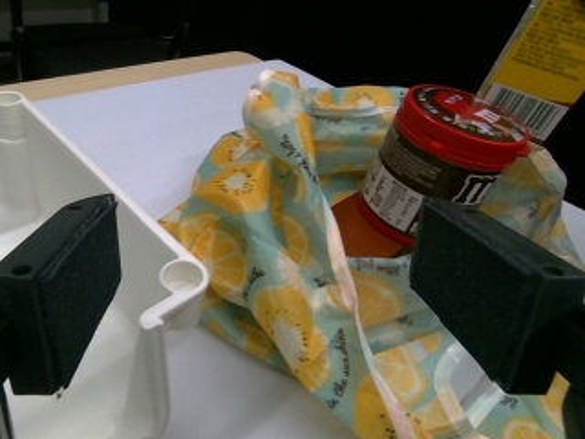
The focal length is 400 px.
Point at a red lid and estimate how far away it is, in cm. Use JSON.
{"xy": [450, 123], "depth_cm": 19.5}
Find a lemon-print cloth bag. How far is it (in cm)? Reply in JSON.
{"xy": [320, 311], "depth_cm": 18.8}
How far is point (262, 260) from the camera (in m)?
0.187
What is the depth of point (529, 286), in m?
0.069
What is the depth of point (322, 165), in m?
0.353
